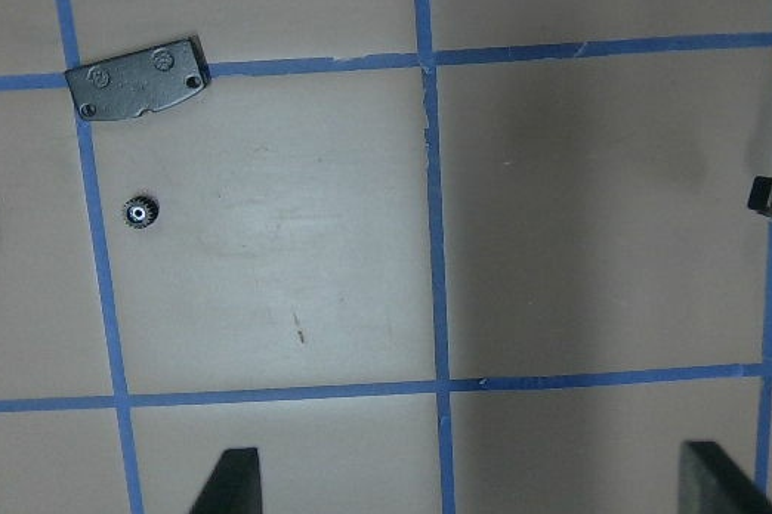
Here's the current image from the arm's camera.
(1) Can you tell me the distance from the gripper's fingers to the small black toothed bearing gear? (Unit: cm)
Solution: 38 cm
